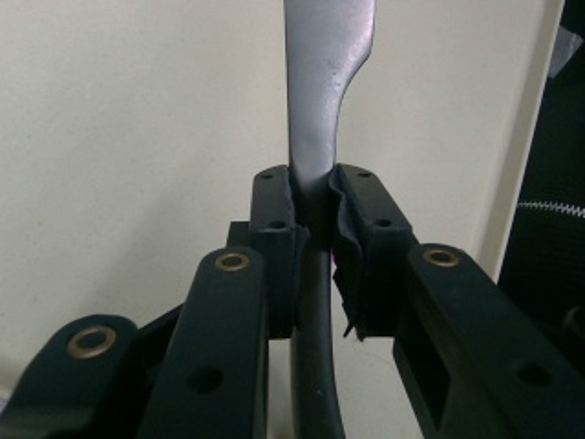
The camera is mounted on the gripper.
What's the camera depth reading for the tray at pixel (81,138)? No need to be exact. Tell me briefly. Depth: 6 inches.
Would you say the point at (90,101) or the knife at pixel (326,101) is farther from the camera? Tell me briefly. Farther: the point at (90,101)
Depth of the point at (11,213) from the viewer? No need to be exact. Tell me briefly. Around 5 inches.
